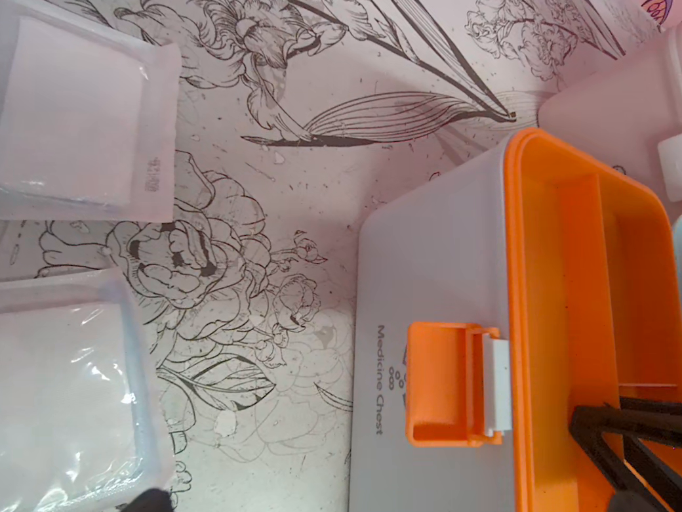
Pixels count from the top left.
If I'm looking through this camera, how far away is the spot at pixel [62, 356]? 20.2 centimeters
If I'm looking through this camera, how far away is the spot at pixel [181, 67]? 24.8 centimeters
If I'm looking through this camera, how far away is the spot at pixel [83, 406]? 20.1 centimeters
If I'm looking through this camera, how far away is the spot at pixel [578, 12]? 50.9 centimeters
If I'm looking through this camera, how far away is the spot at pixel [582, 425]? 20.6 centimeters
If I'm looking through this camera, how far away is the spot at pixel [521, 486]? 15.3 centimeters
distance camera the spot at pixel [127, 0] 24.9 centimeters
